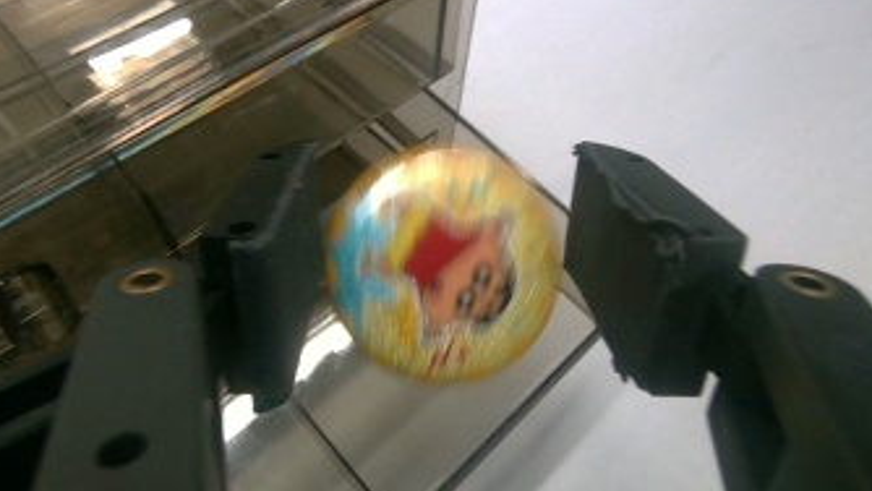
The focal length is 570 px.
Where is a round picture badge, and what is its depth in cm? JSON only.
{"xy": [442, 257], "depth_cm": 9.5}
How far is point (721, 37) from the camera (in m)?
0.266
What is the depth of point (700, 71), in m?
0.252
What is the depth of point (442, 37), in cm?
12.8
